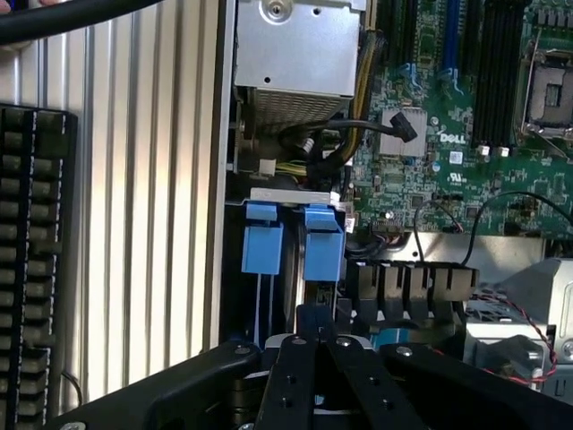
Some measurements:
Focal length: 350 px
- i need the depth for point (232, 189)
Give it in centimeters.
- 21.3cm.
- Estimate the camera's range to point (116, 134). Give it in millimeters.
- 336mm.
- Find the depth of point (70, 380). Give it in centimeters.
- 35.1cm.
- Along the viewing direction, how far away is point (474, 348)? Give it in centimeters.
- 27.8cm.
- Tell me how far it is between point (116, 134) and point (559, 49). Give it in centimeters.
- 44.2cm.
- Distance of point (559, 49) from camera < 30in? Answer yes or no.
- Yes.
